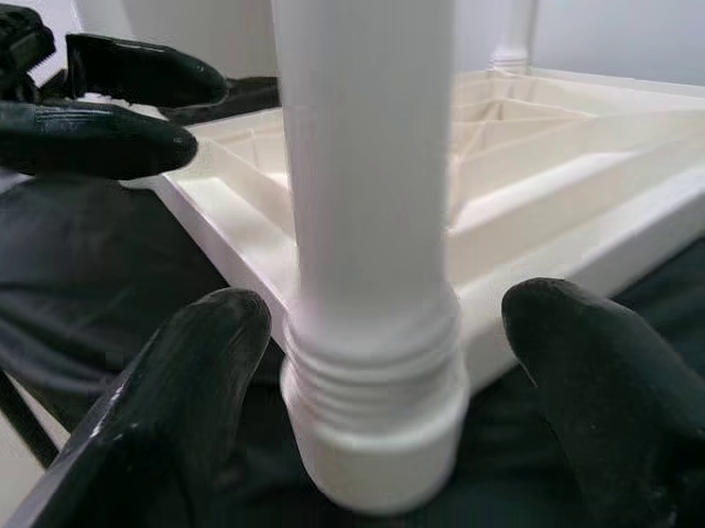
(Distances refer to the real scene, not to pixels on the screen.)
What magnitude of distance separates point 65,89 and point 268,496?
8.12 inches

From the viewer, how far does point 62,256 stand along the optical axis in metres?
0.294

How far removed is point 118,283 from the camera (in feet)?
0.880

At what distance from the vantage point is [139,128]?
0.162 m

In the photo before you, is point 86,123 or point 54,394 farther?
point 54,394

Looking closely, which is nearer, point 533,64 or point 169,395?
point 169,395

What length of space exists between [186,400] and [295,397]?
5.6cm

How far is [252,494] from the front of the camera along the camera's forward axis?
135 mm

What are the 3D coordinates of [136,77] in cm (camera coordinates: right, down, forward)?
(-10.7, -8.9, 21.5)

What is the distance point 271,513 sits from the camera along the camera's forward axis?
0.128 meters

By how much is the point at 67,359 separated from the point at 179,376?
0.203 meters

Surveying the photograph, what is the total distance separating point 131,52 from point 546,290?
21.9cm

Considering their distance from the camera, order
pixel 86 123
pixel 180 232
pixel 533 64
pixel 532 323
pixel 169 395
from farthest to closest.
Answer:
pixel 533 64
pixel 180 232
pixel 86 123
pixel 532 323
pixel 169 395

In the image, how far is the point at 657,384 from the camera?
61 millimetres

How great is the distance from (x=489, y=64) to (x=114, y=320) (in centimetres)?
52.6

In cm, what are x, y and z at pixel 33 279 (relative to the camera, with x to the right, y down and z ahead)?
(-19.9, 1.3, 27.3)

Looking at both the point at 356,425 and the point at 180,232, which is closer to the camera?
the point at 356,425

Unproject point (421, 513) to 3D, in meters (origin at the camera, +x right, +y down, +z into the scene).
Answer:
(0.019, 0.071, 0.123)

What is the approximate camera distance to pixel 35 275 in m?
0.276

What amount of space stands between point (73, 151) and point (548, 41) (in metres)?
0.542

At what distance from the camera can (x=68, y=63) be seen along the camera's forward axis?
0.212 m

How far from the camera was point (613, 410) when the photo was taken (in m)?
0.067

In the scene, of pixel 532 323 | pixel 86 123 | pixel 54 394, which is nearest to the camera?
pixel 532 323
